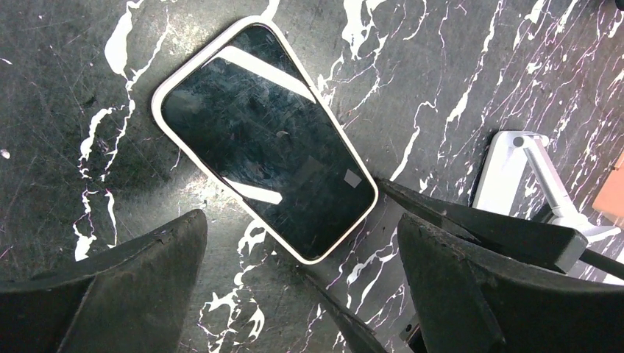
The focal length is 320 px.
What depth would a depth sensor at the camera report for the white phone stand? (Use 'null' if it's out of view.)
About 12.8 inches

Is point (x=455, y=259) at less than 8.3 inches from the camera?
Yep

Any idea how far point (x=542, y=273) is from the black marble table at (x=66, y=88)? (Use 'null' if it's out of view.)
About 7.1 inches

